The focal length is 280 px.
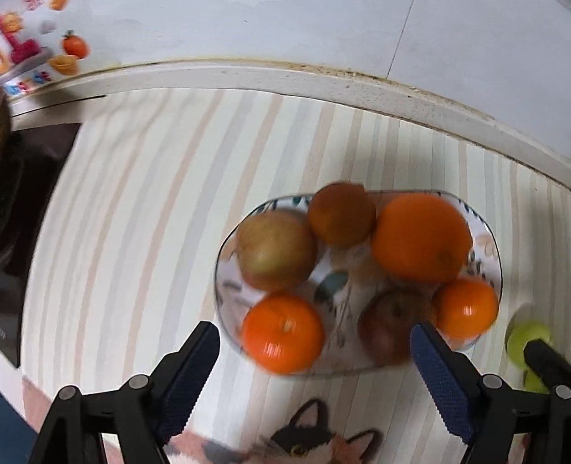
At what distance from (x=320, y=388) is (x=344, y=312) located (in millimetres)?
77

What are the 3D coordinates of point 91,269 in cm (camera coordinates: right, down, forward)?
(-23.6, 4.1, 27.7)

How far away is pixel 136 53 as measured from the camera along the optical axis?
0.29 meters

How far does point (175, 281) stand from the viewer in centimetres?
26.7

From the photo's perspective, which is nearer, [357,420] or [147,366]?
[357,420]

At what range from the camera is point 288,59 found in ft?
0.92

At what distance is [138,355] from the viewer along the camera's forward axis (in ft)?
0.81

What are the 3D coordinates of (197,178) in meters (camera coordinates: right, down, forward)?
(-0.099, -0.060, 0.298)

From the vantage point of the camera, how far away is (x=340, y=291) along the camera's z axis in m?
0.25

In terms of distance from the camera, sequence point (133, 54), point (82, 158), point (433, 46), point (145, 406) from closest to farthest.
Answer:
point (145, 406), point (433, 46), point (133, 54), point (82, 158)

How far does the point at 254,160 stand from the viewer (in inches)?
11.78

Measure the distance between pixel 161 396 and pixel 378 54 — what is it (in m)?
0.32

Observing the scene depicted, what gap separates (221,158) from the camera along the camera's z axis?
0.994 feet

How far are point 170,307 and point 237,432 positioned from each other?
143 millimetres

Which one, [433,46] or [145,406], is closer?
[145,406]

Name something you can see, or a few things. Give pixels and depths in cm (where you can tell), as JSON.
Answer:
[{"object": "floral plate", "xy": [491, 252], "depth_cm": 22.7}, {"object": "dark stove", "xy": [7, 230]}, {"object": "brown rough fruit", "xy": [341, 214], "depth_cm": 20.5}, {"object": "yellowish apple", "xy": [277, 250], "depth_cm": 19.8}, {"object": "reddish apple", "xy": [389, 325], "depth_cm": 18.1}]

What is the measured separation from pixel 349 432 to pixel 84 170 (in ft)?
1.51

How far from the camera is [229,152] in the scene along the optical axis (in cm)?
30.4
